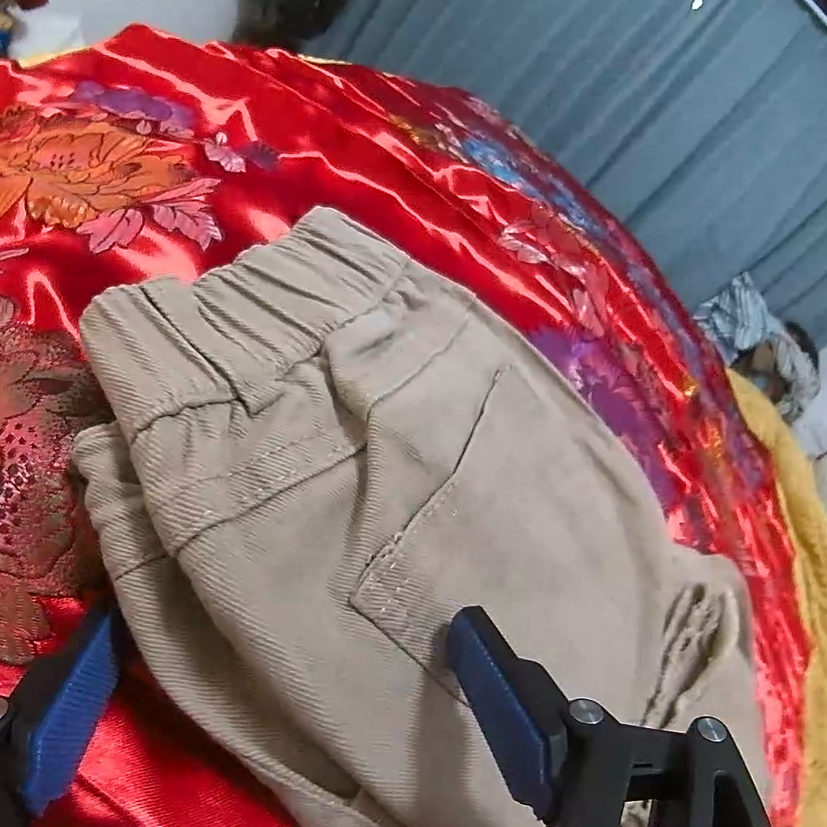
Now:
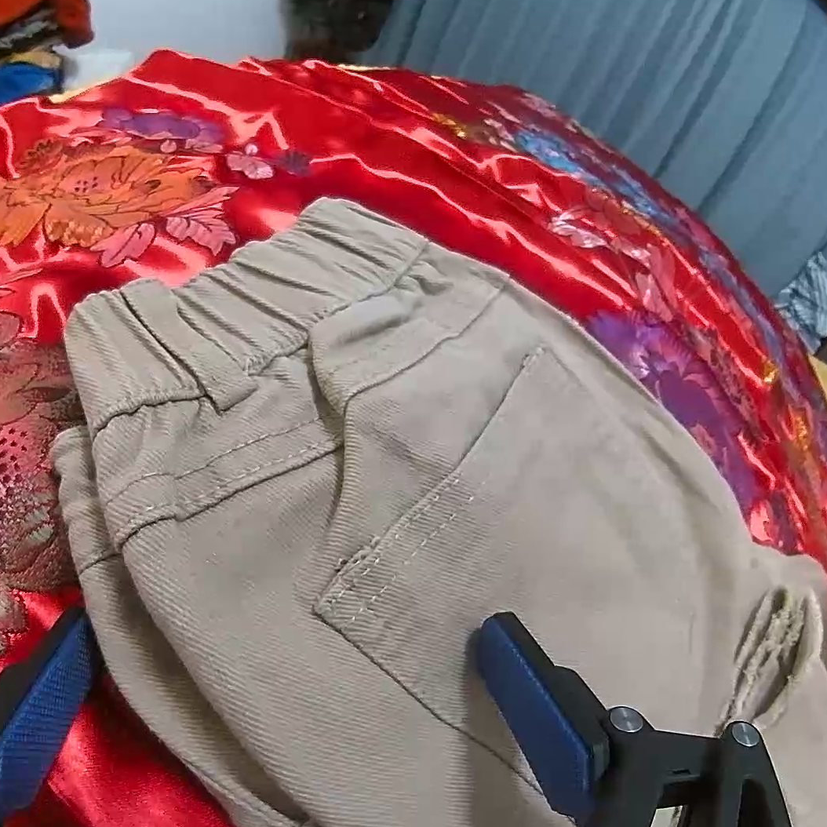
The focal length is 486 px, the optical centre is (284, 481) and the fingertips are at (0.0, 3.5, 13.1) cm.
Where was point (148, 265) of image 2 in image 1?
[136, 253]
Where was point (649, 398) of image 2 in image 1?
[591, 414]
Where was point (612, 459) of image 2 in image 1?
[563, 468]
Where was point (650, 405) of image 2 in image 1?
[592, 420]
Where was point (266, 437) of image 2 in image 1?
[299, 441]
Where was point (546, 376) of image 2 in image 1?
[513, 391]
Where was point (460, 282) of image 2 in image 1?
[436, 299]
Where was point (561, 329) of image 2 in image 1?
[520, 348]
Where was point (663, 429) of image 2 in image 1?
[602, 442]
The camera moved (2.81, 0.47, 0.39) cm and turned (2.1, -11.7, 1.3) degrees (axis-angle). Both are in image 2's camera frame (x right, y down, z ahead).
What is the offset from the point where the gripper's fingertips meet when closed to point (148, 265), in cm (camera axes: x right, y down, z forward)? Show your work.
Same point in image 1: (136, 253)
Lens distortion: large, but it mostly cancels out here
Without the rotation = (136, 253) rotated by (-2.1, 11.7, -1.3) degrees = (236, 285)
Shift in x = 236 − 148 = 88 px
Pixels from centre = 236 − 284 = -48 px
Depth = (focal length × move right − pixels from centre × move ahead) ÷ shift = (486 × 2.81 − (-48) × 0.39) ÷ 88 = (1365.66 − (-18.72)) ÷ 88 = 1384.38 ÷ 88 = 15.7 cm
Right of the camera ≈ -4.9 cm
Down from the camera ≈ -7.8 cm
Offset = (right, down, depth) − fingertips = (-4.9, -7.8, 15.7) − (0.0, 3.5, 13.1) = (-4.9, -11.3, 2.6) cm
Between the fingers? no
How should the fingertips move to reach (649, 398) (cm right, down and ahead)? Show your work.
Same point in image 1: (591, 414)
Lens distortion: too large to triangulate
Depth by eye ≈ 15.2 cm
Right of the camera ≈ 14.6 cm
Down from the camera ≈ -3.3 cm
Offset = (right, down, depth) − fingertips = (14.6, -3.3, 15.2) − (0.0, 3.5, 13.1) = (14.6, -6.8, 2.1) cm
Between the fingers? no
